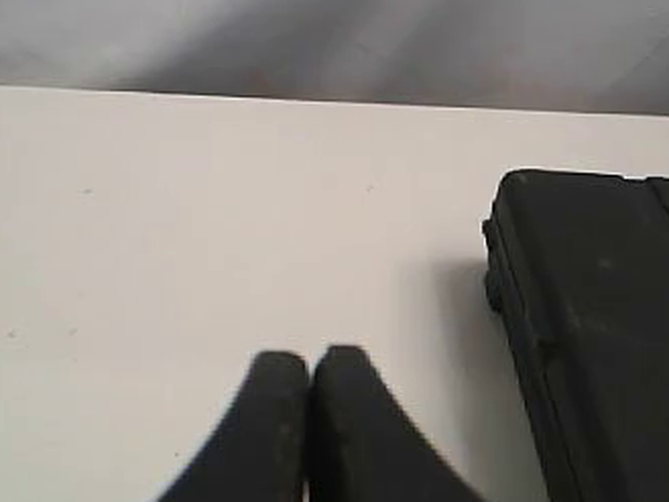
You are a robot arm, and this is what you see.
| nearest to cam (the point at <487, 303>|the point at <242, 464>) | The point at <242, 464>. |
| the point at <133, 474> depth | 388 mm. |
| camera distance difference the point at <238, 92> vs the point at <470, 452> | 421 mm. |
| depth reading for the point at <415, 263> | 524 mm. |
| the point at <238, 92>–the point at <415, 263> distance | 358 mm. |
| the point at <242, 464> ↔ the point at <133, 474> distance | 314 mm. |
